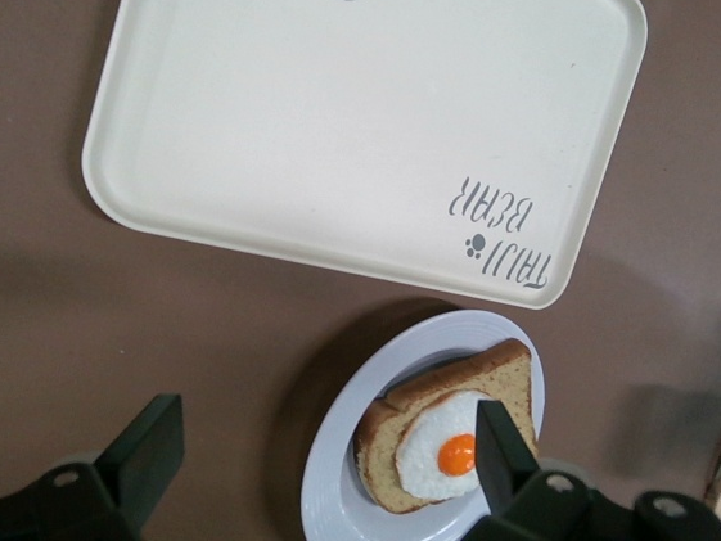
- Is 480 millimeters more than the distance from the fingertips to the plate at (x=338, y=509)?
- yep
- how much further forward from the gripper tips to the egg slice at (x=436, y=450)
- Something like 17.6 centimeters.
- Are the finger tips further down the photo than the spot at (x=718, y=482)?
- Nope.
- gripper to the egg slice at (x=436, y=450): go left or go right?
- right
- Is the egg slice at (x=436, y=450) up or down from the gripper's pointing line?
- It's down in the gripper's frame.
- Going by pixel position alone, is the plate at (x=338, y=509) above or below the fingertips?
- In the camera image, the plate at (x=338, y=509) is below the fingertips.
